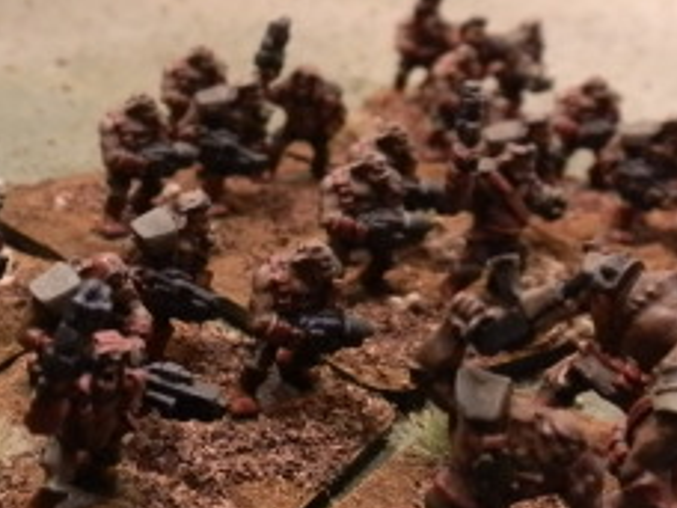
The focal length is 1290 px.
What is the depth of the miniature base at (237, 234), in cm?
16.7
